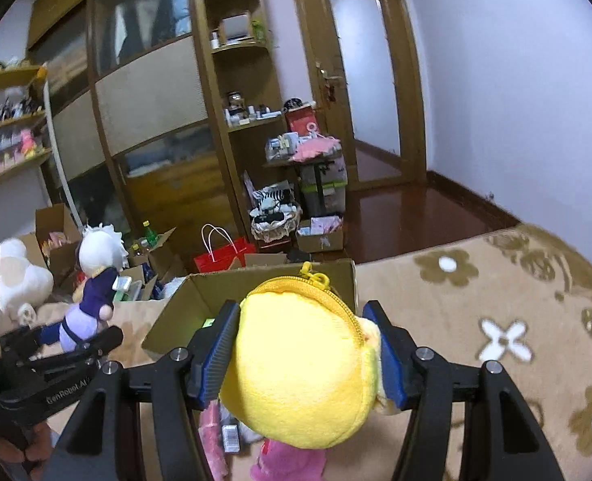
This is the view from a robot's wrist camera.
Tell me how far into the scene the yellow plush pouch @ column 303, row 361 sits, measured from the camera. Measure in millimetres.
approx. 87 mm
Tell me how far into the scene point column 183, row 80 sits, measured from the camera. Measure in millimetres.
approx. 953 mm
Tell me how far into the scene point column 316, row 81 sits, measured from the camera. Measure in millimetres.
approx. 1518 mm
